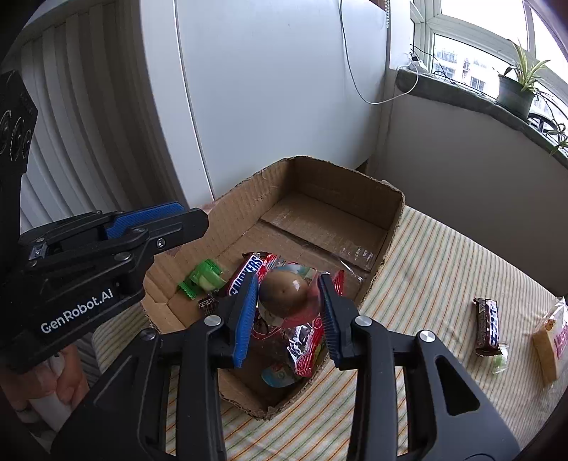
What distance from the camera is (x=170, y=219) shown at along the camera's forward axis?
0.340 ft

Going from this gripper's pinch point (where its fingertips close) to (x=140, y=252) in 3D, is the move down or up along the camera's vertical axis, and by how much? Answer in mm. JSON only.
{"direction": "up", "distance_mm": 25}

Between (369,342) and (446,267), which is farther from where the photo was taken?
(446,267)

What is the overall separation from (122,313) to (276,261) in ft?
0.66

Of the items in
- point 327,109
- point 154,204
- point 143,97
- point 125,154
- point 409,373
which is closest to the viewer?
point 409,373

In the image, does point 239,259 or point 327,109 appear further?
point 327,109

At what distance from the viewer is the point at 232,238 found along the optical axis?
0.26 metres

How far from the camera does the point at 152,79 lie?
140mm

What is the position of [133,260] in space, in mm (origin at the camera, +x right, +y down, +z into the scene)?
(-57, 13, 67)

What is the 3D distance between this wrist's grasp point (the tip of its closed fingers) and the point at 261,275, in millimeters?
74

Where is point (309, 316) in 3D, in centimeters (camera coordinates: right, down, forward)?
(1.2, 4.7, 10.3)

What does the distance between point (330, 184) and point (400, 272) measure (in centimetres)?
14.3

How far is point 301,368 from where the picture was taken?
11.5 centimetres

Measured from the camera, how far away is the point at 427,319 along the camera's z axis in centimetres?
17.4

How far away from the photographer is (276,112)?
0.29 metres

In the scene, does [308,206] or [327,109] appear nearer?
[308,206]

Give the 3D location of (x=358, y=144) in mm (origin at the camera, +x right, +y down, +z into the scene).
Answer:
(209, -228, 571)

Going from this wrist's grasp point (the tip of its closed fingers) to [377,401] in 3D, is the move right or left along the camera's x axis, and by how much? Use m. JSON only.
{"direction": "right", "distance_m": 0.022}

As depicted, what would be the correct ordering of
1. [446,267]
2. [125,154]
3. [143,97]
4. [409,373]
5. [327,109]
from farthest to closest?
[327,109], [125,154], [446,267], [143,97], [409,373]

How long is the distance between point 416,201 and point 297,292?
741 mm

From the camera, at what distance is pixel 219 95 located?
0.698ft

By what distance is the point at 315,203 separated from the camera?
0.30 metres

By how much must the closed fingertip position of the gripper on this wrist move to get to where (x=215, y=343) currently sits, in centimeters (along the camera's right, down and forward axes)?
(-2.6, 0.6, -6.3)

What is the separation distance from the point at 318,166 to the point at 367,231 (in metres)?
0.10

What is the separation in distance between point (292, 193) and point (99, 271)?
28.4cm

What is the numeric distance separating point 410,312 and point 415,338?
15.4cm

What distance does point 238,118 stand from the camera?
25.1 centimetres
